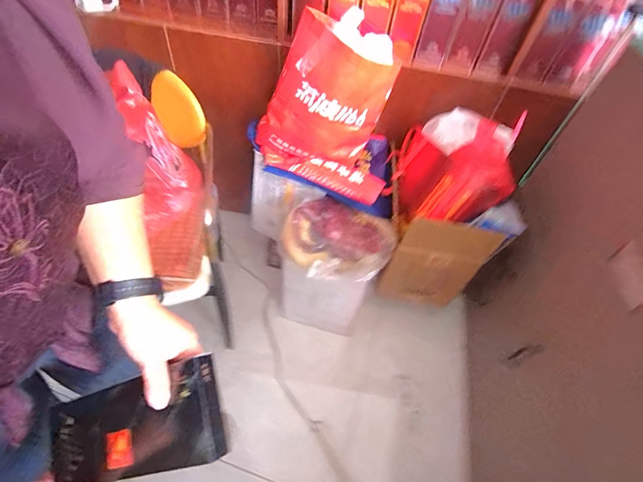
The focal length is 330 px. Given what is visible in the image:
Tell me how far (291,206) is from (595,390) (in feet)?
3.66

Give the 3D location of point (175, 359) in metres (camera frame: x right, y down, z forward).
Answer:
(-0.163, 0.132, 0.369)

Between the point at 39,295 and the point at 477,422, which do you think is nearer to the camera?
the point at 39,295

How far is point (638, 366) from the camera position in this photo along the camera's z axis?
3.230 feet

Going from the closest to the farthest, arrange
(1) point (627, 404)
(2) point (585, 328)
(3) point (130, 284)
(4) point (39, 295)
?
(4) point (39, 295) < (3) point (130, 284) < (1) point (627, 404) < (2) point (585, 328)

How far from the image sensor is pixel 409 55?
3.392ft

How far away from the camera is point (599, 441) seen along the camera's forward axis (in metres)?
0.95

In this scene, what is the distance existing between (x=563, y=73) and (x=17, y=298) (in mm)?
1303

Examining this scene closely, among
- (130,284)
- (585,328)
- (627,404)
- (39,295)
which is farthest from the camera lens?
(585,328)

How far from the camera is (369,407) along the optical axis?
1138 mm

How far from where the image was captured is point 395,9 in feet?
3.14

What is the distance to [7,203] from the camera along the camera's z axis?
19.0 cm

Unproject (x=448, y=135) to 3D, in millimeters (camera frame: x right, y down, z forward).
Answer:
(380, -315, 992)

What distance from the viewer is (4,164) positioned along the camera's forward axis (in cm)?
18.4

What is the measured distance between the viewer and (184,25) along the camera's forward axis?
1.06 m

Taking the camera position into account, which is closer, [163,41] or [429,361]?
[163,41]

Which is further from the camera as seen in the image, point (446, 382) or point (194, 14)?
point (446, 382)

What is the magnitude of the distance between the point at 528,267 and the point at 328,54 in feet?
3.41

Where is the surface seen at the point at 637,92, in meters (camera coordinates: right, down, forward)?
(0.865, -0.407, 0.905)

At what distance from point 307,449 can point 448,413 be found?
490mm

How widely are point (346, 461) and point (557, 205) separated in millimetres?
1109

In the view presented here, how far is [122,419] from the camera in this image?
38.9 cm

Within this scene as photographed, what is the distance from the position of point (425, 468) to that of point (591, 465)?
45.3 centimetres
